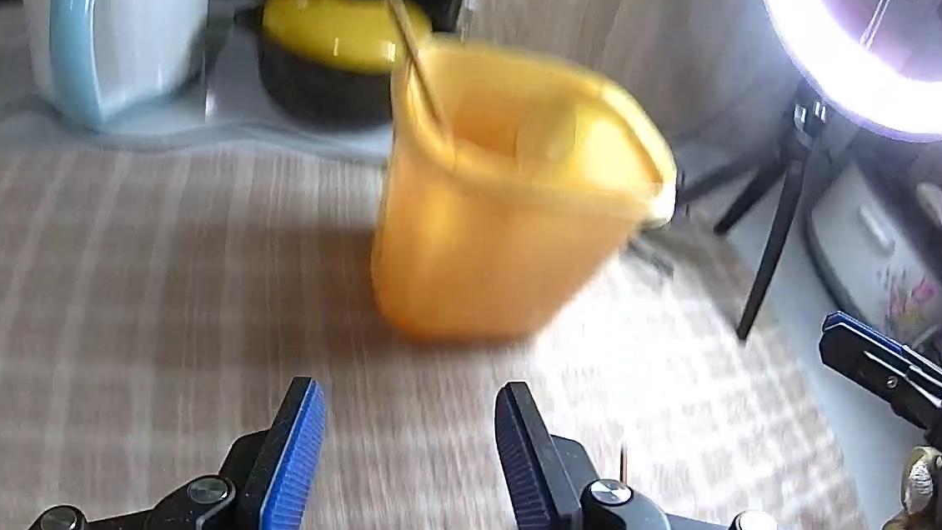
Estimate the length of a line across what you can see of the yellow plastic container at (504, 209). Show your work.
Real size ≈ 16.8 cm
Edge pixels: (510, 339), (542, 56)
Apparent size = √((542 - 510)² + (339 - 56)²) = 285 px
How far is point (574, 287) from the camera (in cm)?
27.4
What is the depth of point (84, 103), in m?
0.301
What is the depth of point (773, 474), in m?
0.292
